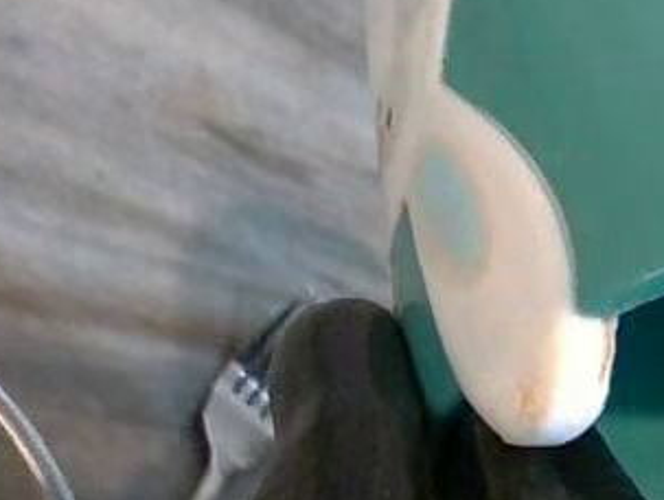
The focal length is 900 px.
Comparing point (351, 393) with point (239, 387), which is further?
point (239, 387)

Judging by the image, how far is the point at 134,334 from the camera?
24.1cm

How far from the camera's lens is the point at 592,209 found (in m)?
0.07

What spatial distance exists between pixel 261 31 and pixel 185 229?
3.85 inches

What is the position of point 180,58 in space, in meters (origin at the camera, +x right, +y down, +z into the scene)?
(-0.049, -0.062, 0.296)

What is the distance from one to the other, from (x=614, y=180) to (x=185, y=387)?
195 mm

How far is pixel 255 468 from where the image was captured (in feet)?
0.81

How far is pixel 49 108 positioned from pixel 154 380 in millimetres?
82

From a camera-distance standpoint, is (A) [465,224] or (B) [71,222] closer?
(A) [465,224]

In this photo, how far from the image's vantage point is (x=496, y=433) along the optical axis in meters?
0.07

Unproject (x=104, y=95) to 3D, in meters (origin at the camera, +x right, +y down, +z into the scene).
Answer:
(-0.067, -0.045, 0.267)

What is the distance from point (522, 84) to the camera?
76 mm

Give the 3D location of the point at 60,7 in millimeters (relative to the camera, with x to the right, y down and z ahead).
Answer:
(-81, -71, 269)

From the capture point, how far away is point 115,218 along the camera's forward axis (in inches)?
9.93

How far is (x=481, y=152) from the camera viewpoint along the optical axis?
0.08 meters

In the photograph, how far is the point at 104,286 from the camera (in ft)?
0.79

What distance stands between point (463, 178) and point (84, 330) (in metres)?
0.17

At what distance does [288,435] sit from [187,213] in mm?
203

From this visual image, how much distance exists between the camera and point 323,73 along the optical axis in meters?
0.34

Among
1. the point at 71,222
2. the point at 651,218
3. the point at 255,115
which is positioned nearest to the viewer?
the point at 651,218

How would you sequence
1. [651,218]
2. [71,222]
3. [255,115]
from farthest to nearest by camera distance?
1. [255,115]
2. [71,222]
3. [651,218]

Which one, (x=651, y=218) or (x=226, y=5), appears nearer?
(x=651, y=218)
